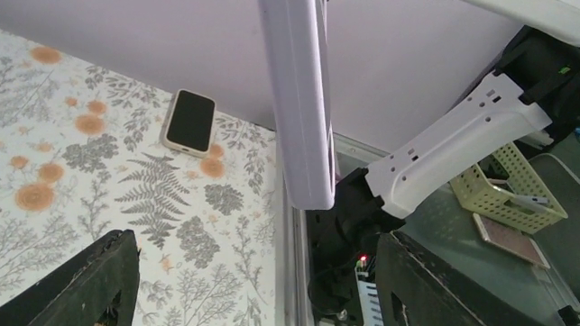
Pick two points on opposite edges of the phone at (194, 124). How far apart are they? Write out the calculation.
True span ≈ 7.8 cm
Edges: (167, 116), (212, 130)
Apparent span = sqrt((212 - 167)^2 + (130 - 116)^2) = 47 px
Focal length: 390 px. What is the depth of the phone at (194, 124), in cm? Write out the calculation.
Distance from the camera = focal length * true span / apparent span = 390 * 7.8 / 47 = 64.7 cm
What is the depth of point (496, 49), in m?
0.71
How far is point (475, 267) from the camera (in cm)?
68.7
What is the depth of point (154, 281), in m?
0.44
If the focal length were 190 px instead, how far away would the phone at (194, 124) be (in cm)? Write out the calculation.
Distance from the camera = focal length * true span / apparent span = 190 * 7.8 / 47 = 31.5 cm
